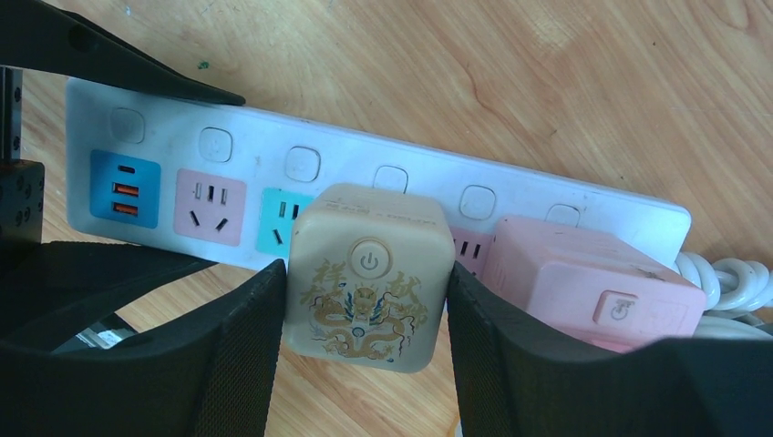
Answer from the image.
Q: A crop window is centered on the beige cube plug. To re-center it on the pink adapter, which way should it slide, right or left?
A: right
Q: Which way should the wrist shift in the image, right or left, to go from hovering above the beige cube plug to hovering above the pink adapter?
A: right
